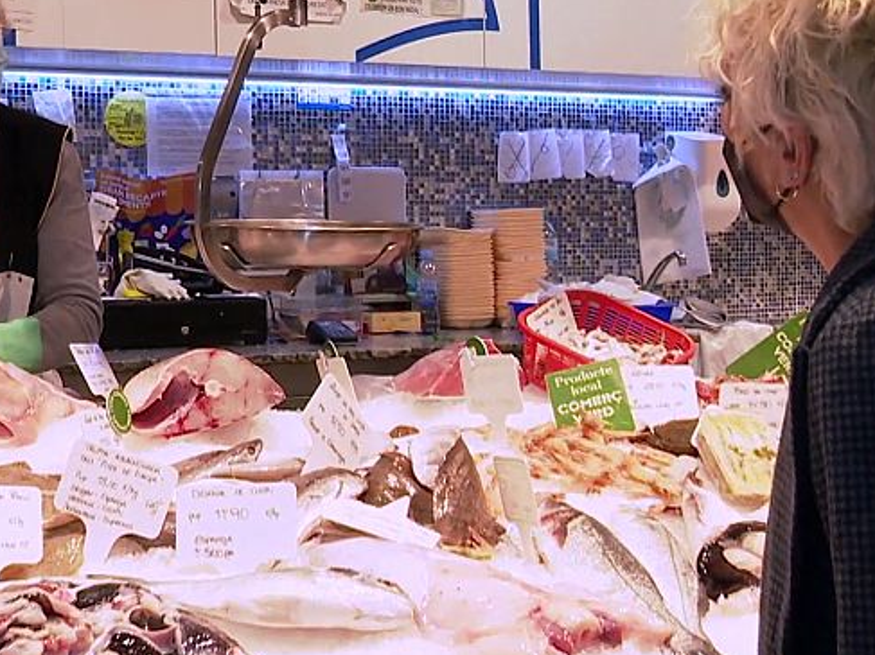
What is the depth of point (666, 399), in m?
2.311
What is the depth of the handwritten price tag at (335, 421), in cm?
197.8
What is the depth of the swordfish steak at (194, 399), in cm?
222.3
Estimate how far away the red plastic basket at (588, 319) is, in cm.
288.1
